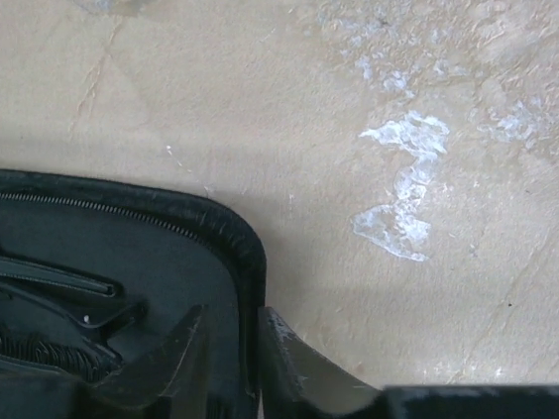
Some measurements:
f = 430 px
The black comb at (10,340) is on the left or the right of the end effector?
left

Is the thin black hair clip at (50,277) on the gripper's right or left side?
left

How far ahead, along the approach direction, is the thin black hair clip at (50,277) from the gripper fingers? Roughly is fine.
about 3 cm

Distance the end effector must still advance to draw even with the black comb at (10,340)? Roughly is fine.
about 3 cm

